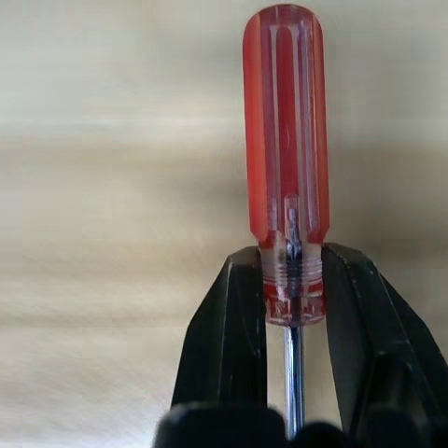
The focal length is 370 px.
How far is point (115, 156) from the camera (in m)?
0.134
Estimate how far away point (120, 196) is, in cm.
13.3
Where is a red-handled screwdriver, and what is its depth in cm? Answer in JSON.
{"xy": [283, 46], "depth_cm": 8.7}
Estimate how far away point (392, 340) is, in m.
0.065
